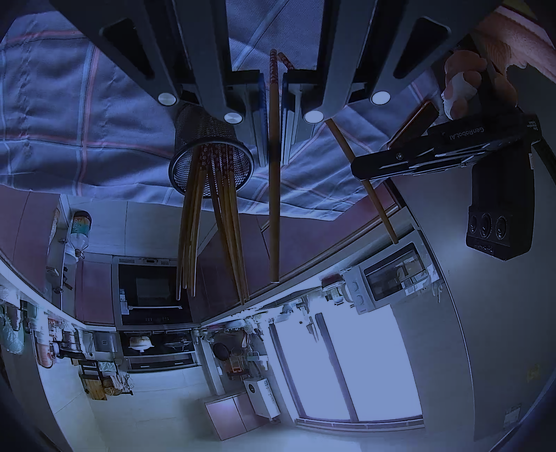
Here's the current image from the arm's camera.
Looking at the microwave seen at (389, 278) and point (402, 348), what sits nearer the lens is the microwave seen at (389, 278).
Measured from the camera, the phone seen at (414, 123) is 14 in away.
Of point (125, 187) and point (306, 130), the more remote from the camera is point (125, 187).
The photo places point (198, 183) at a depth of 9 in.
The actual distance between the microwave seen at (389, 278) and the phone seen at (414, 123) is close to 28 in.
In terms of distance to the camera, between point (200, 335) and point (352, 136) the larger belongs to point (200, 335).
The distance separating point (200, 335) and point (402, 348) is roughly 86 in.
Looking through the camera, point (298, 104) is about 3 in away.
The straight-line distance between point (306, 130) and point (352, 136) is 12 in.
